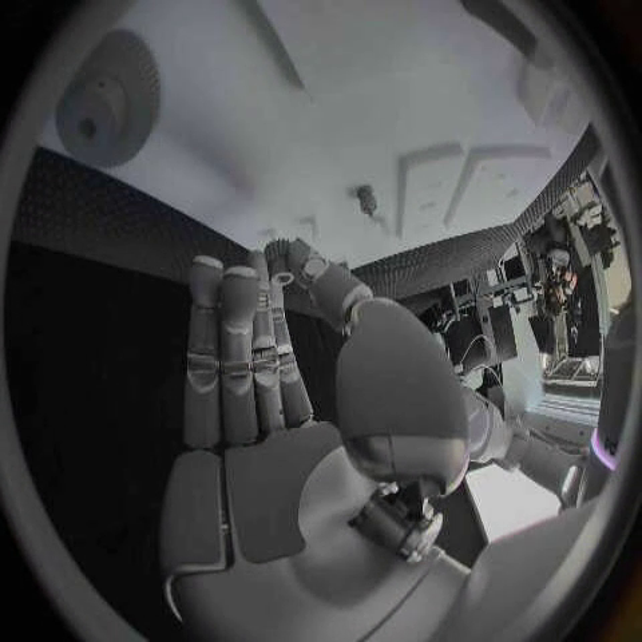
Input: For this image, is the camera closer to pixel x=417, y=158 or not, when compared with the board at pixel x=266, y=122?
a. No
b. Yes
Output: a. No
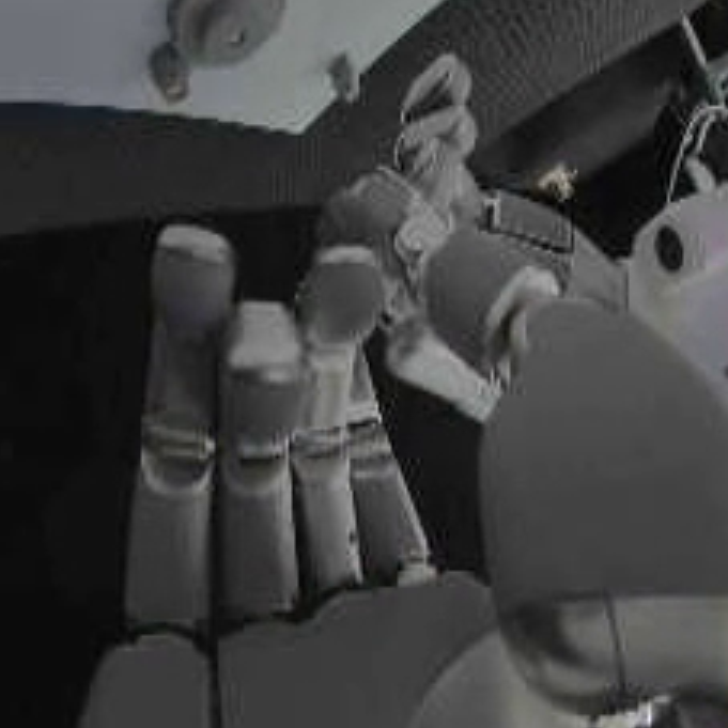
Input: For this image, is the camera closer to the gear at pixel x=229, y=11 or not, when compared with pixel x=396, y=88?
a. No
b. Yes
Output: b. Yes
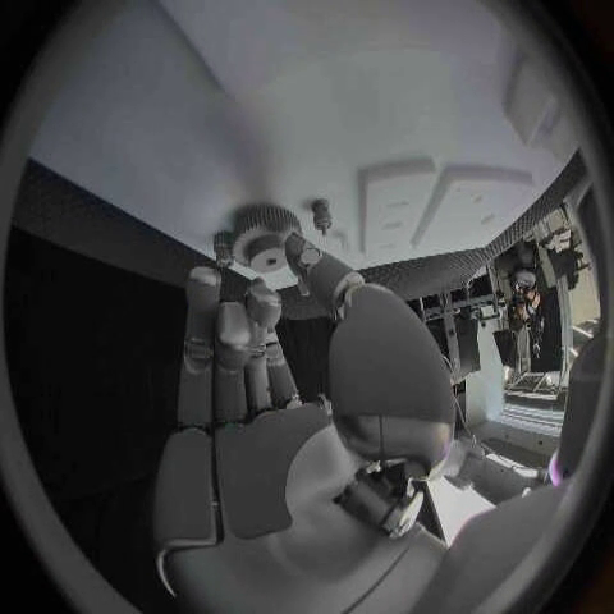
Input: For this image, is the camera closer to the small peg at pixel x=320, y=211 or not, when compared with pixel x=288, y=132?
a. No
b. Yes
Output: a. No
